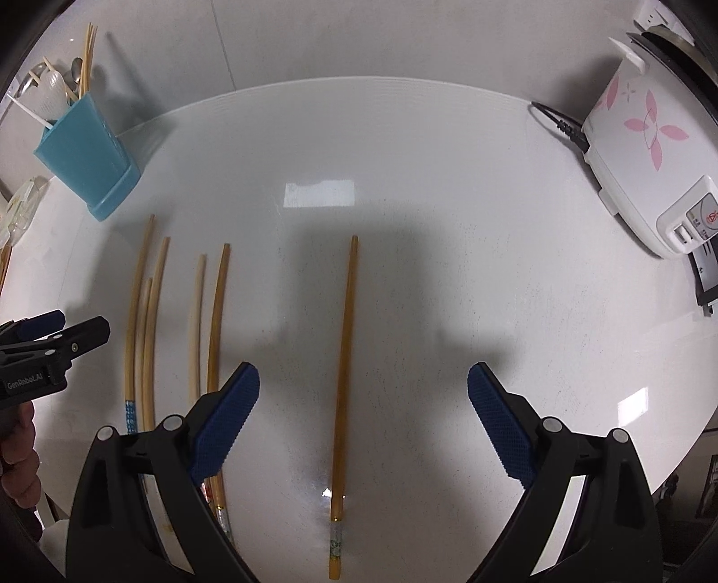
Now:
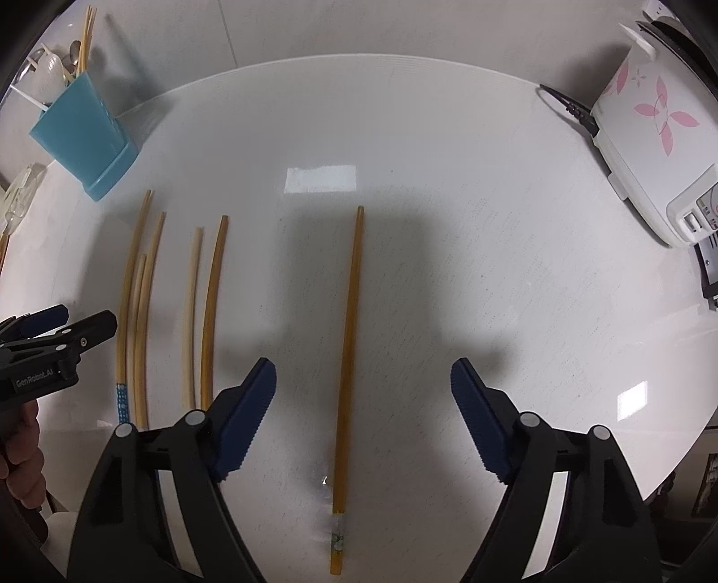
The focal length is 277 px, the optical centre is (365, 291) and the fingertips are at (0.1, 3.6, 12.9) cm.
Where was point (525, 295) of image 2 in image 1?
[521, 305]
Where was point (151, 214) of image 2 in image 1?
[155, 238]
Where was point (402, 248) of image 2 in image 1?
[398, 259]
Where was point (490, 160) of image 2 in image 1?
[482, 179]
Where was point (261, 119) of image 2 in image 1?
[260, 138]
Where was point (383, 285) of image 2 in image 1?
[380, 295]
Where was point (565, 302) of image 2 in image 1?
[561, 312]
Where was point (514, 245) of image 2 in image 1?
[508, 259]
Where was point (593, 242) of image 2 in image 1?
[586, 255]
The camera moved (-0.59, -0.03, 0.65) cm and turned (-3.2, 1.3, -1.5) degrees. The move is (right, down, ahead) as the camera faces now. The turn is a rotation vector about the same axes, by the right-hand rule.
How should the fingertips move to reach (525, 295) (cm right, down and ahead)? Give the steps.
Match in image 1: (521, 305)
Lens distortion: too large to triangulate
Depth ≈ 16.5 cm
Right of the camera ≈ 10.8 cm
Down from the camera ≈ 0.2 cm
Offset = (right, down, depth) - fingertips = (10.8, 0.2, 16.5) - (0.1, 3.6, 12.9) = (10.7, -3.4, 3.6) cm
Between the fingers? no
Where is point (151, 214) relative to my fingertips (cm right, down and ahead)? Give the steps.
Match in image 1: (155, 238)
Lens distortion: too large to triangulate
Depth ≈ 17.5 cm
Right of the camera ≈ -18.1 cm
Down from the camera ≈ -6.5 cm
Offset = (right, down, depth) - fingertips = (-18.1, -6.5, 17.5) - (0.1, 3.6, 12.9) = (-18.2, -10.1, 4.6) cm
Between the fingers? no
